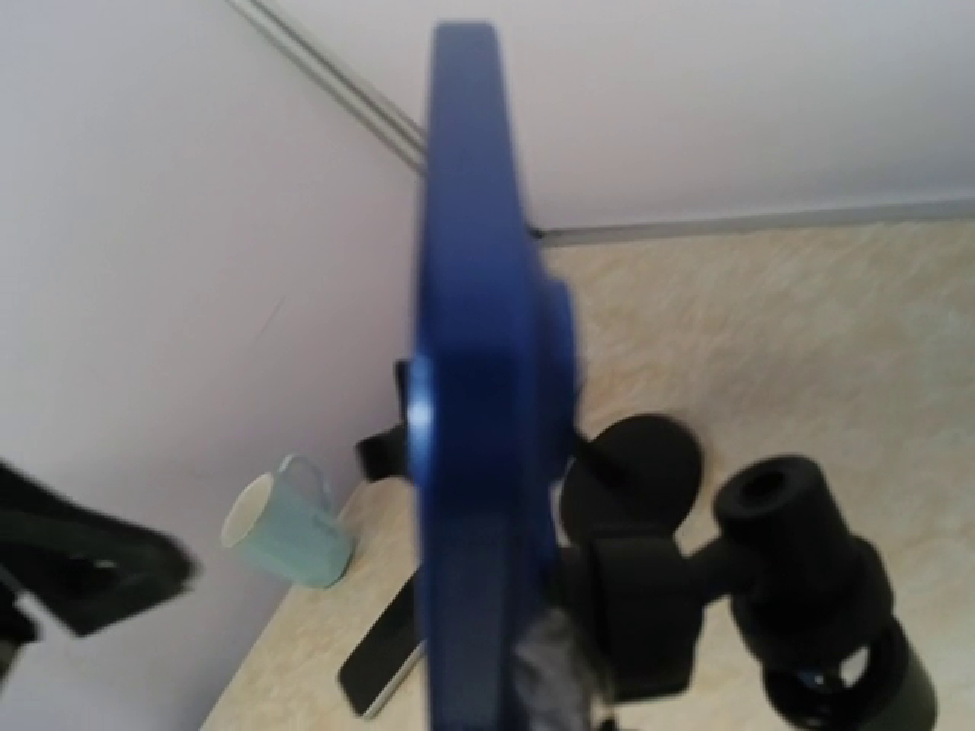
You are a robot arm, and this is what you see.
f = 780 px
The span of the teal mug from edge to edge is 125 millimeters.
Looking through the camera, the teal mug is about 706 millimeters away.
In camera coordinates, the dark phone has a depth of 598 millimeters.
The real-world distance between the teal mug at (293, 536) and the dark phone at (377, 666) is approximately 163 millimeters.
